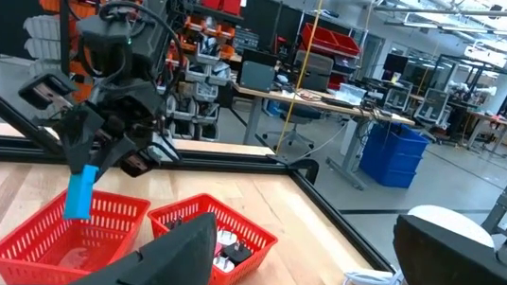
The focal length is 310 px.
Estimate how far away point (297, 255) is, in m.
0.50
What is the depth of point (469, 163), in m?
4.95
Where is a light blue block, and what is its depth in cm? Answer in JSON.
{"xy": [79, 190], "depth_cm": 34.1}
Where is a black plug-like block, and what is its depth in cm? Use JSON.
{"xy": [236, 251], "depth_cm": 41.3}
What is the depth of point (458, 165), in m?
4.69
